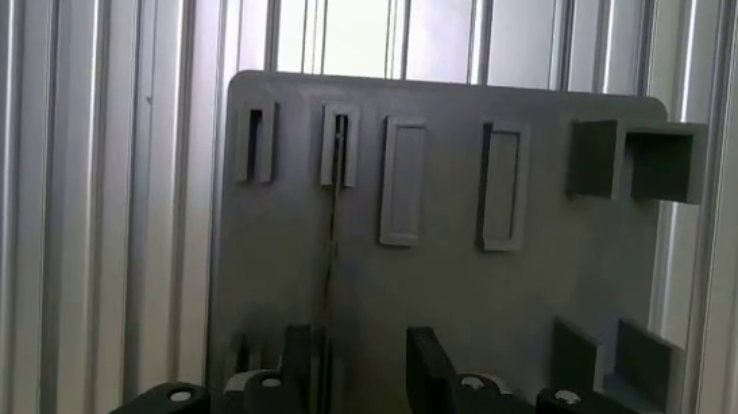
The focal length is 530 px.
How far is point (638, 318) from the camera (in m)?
0.253
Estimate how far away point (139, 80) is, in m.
0.253
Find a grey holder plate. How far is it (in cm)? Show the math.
Pixel: (498, 207)
Edges: (216, 269), (650, 301)
Span in pixels = sqrt((650 - 216)^2 + (301 - 269)^2) = 435 px
Actual span: about 20.7 cm
Distance from the camera = focal length * actual span / span in pixels = 530 * 20.7 / 435 = 25.2 cm
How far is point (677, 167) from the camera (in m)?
0.220
